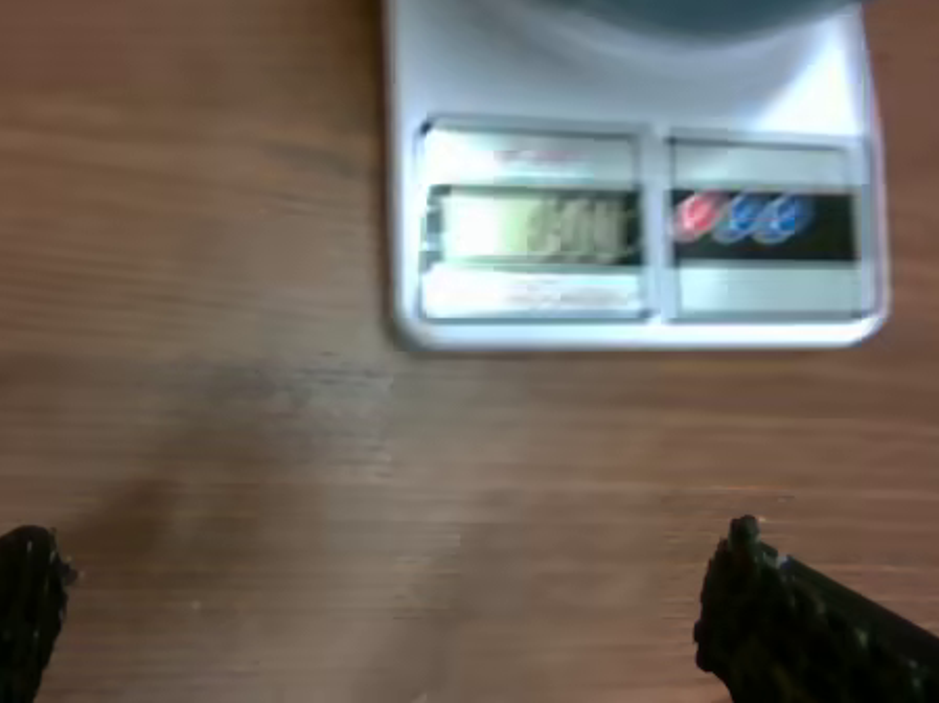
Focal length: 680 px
Aligning the TCP with the scale at pixel (x=636, y=201) requires a shift to the right.
In camera coordinates, the scale at pixel (x=636, y=201) has a depth of 7.7 in.
